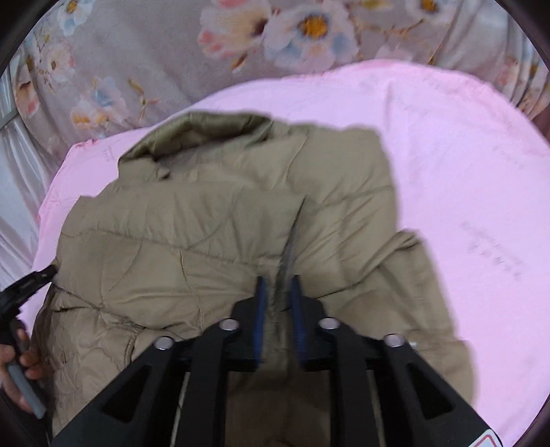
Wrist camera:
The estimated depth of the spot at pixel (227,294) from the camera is 128 millimeters.
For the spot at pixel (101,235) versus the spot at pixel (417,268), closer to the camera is the spot at pixel (417,268).
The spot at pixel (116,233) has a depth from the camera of 169 millimeters.
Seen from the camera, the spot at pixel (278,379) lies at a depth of 92 millimeters.
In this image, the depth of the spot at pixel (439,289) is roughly 96 millimeters.
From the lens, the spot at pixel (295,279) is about 113 millimeters away.
